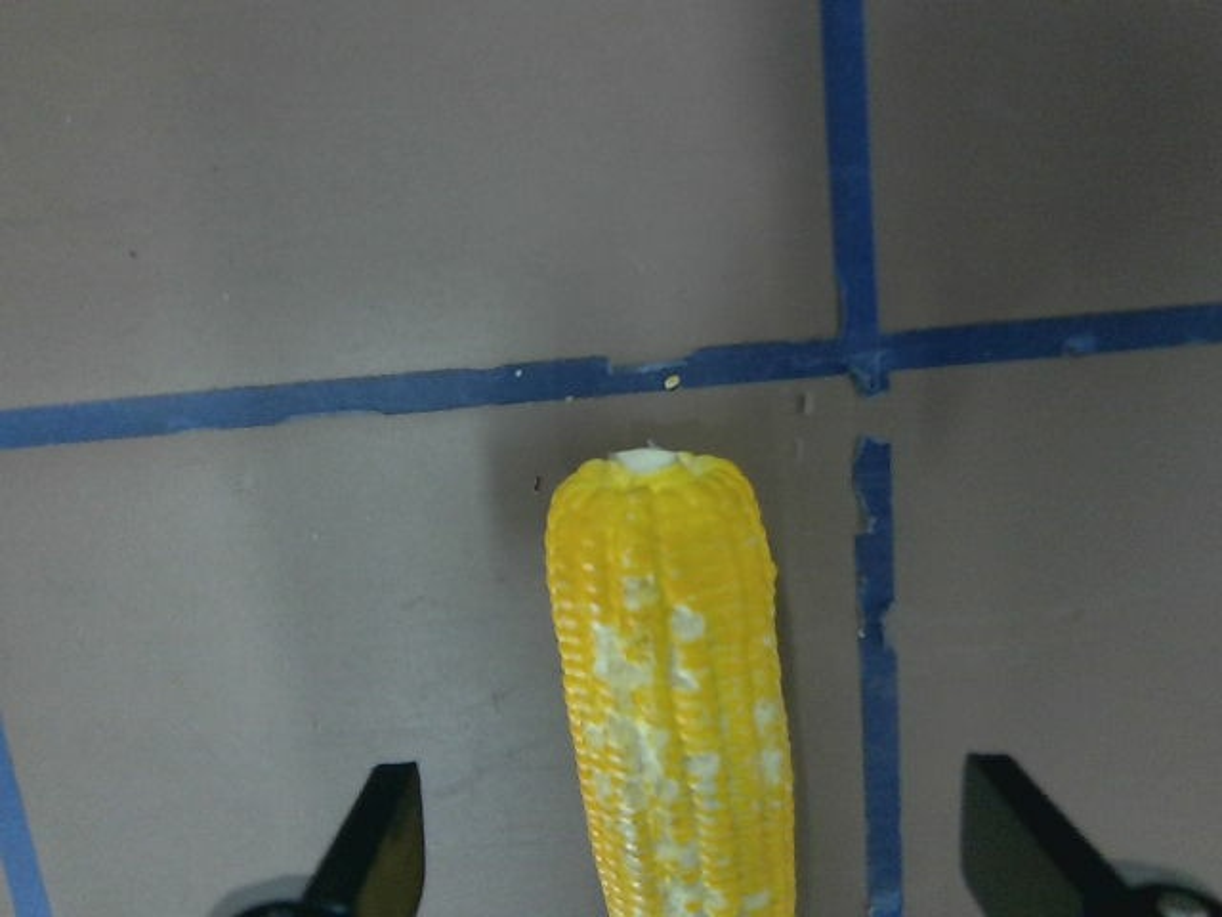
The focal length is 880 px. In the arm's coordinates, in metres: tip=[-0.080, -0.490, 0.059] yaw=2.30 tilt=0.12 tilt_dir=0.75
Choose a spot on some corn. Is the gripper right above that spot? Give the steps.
Corn: pixel (659, 562)
Spot straight below the gripper: (678, 731)
Error right in the picture ≈ -0.005 m
Error up in the picture ≈ 0.035 m
Picture right, in the arm's axes = (cos(yaw), sin(yaw)) = (cos(2.30), sin(2.30)) = (-0.666, 0.746)
Picture up, in the arm's axes = (-sin(yaw), cos(yaw)) = (-0.746, -0.666)
Move = error right × picture right + error up × picture up = -0.005 × (-0.666, 0.746) + 0.035 × (-0.746, -0.666) = (-0.023, -0.027) m
New position = tip + move = (-0.080, -0.490) + (-0.023, -0.027) = (-0.103, -0.517) m
Length of the move = √((-0.023)² + (-0.027)²) = 0.035 m
Lined up (within 0.02 m)? 0.035 ≥ 0.02, so no
